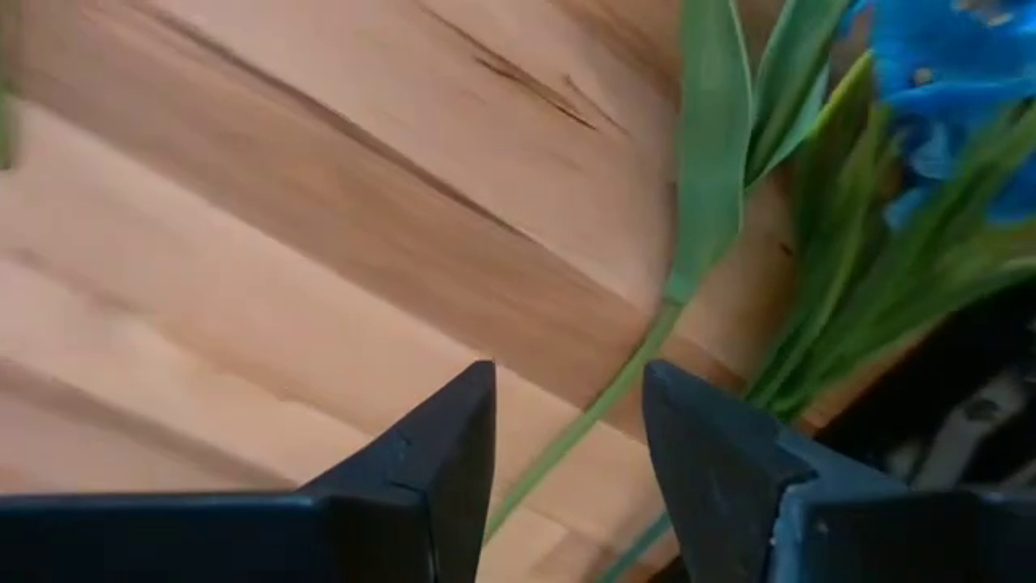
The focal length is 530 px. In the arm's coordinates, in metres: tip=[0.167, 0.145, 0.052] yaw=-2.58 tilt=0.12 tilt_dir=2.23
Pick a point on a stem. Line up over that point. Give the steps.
Stem: pixel (670, 310)
Spot straight below the gripper: (559, 252)
Error right in the picture ≈ 0.040 m
Error up in the picture ≈ -0.021 m
Picture right, in the arm's axes = (cos(yaw), sin(yaw)) = (cos(-2.58), sin(-2.58)) = (-0.846, -0.533)
Picture up, in the arm's axes = (-sin(yaw), cos(yaw)) = (0.533, -0.846)
Move = error right × picture right + error up × picture up = 0.040 × (-0.846, -0.533) + (-0.021) × (0.533, -0.846) = (-0.045, -0.004) m
Target = tip + move = (0.167, 0.145) + (-0.045, -0.004) = (0.122, 0.141) m
Distance to move = √((-0.045)² + (-0.004)²) = 0.045 m
Lined up before the move (within 0.02 m)? 0.045 ≥ 0.02, so no
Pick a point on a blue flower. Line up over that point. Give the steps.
Blue flower: pixel (955, 46)
Spot straight below the gripper: (559, 252)
Error right in the picture ≈ 0.091 m
Error up in the picture ≈ 0.062 m
Picture right, in the arm's axes = (cos(yaw), sin(yaw)) = (cos(-2.58), sin(-2.58)) = (-0.846, -0.533)
Picture up, in the arm's axes = (-sin(yaw), cos(yaw)) = (0.533, -0.846)
Move = error right × picture right + error up × picture up = 0.091 × (-0.846, -0.533) + 0.062 × (0.533, -0.846) = (-0.044, -0.101) m
Target = tip + move = (0.167, 0.145) + (-0.044, -0.101) = (0.123, 0.044) m
Distance to move = √((-0.044)² + (-0.101)²) = 0.110 m
Lined up before the move (within 0.02 m)? 0.110 ≥ 0.02, so no
